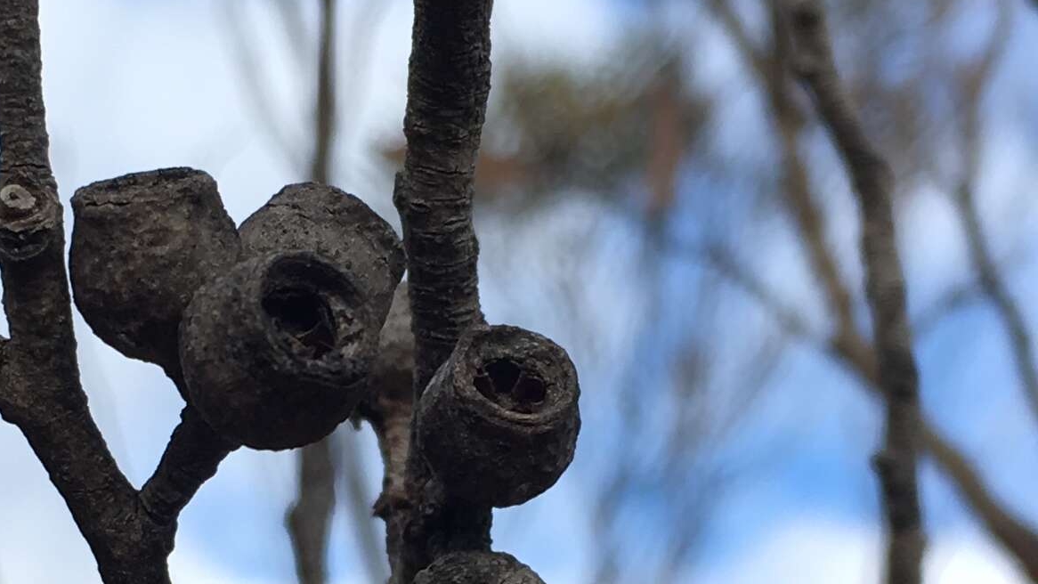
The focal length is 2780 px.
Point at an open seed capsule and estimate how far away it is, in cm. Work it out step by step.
Pixel: (147, 256)
Edge pixels: (117, 350), (174, 169)
Size in pixels = sqrt((174 - 117)^2 + (350 - 169)^2) = 190 px
Physical size: about 1.1 cm
Distance from the camera = focal length * physical size / size in pixels = 2780 * 1.1 / 190 = 16.1 cm
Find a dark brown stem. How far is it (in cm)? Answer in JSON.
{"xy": [182, 470], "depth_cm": 16.1}
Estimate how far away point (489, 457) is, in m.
0.150
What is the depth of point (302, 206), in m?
0.158
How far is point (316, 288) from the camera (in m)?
0.154
